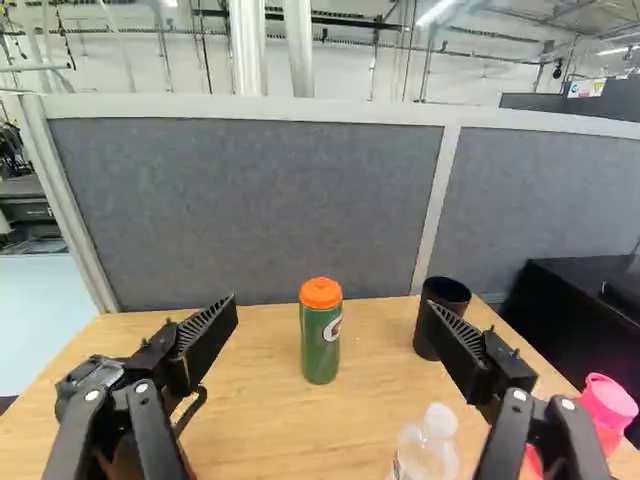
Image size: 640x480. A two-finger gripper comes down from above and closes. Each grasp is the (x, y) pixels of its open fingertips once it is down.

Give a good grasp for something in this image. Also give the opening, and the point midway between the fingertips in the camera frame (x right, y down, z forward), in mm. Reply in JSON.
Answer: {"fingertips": [[294, 299], [347, 300]], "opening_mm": 90, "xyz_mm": [-13, 85, 410]}

